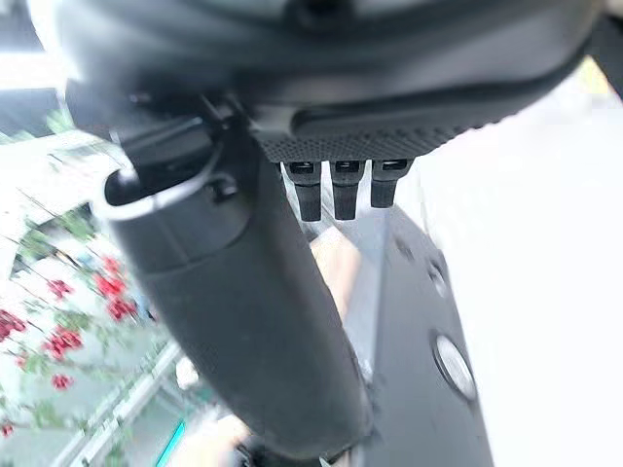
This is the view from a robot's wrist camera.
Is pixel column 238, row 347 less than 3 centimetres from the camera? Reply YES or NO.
NO

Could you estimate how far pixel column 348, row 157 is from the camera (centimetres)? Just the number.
8.4

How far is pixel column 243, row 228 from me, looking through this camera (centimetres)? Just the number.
6.2

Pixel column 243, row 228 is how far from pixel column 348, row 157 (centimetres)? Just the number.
4.0

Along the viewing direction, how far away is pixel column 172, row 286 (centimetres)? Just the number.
6.2

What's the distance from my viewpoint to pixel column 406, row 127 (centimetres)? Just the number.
6.5

